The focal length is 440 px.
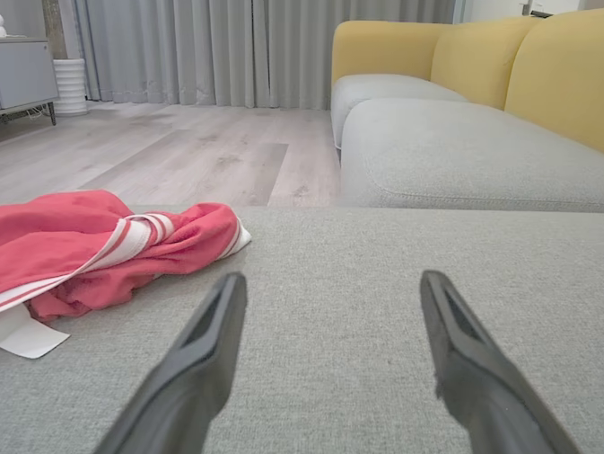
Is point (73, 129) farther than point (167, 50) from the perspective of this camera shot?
No

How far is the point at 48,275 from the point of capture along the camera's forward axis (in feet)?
0.928

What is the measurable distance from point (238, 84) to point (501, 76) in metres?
2.562

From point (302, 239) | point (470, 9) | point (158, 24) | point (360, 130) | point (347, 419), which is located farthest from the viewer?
point (158, 24)

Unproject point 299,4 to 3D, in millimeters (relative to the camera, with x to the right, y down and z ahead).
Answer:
(-16, -1771, 3577)

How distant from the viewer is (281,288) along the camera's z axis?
12.44 inches

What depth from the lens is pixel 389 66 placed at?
2856 millimetres

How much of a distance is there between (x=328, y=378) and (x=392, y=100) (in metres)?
1.421

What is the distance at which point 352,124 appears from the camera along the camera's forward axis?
1375mm

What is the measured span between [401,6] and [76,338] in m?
3.871

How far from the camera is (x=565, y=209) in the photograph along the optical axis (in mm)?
666

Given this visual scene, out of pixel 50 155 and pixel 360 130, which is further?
pixel 50 155

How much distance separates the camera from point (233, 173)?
1.978 metres

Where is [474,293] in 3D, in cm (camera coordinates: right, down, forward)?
(12.4, 4.8, 30.5)

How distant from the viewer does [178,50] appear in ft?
12.258

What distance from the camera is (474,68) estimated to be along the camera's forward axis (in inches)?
78.09

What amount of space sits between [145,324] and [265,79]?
3.741 m

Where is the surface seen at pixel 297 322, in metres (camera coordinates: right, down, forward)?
(-0.003, 0.061, 0.280)

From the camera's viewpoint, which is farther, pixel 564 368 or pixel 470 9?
pixel 470 9

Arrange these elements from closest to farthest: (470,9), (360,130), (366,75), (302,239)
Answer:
(302,239)
(360,130)
(366,75)
(470,9)

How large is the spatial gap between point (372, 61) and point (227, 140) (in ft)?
3.598

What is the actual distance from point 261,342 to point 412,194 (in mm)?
482

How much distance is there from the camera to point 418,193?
2.243ft
